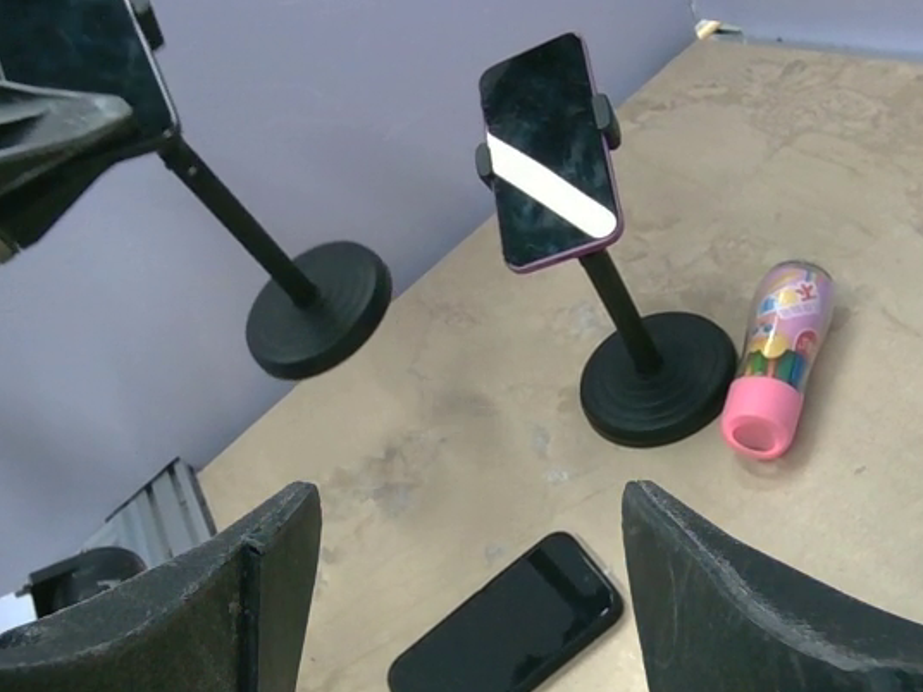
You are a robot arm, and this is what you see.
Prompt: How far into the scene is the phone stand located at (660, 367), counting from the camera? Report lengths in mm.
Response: 514

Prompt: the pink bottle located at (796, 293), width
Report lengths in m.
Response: 0.04

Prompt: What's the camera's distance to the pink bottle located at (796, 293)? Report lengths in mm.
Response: 461

